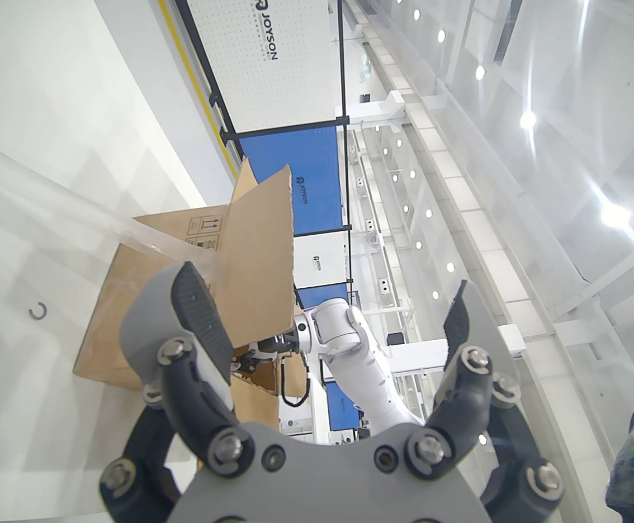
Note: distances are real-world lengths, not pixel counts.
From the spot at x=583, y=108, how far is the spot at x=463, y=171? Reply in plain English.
The spot at x=583, y=108 and the spot at x=463, y=171 sit about 2.43 metres from each other.
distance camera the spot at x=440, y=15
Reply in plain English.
In camera coordinates, the spot at x=440, y=15 has a depth of 5.07 metres.
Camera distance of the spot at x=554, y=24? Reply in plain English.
The spot at x=554, y=24 sits 3.00 metres from the camera.
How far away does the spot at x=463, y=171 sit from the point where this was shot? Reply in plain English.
The camera sees the spot at x=463, y=171 at a depth of 5.36 metres.
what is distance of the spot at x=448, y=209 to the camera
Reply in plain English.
From where the picture was taken, the spot at x=448, y=209 is about 5.60 metres away.
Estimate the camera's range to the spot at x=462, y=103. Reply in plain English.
The camera's distance to the spot at x=462, y=103 comes out to 5.13 metres.
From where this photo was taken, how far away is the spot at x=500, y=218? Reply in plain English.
The distance from the camera to the spot at x=500, y=218 is 4.70 metres.
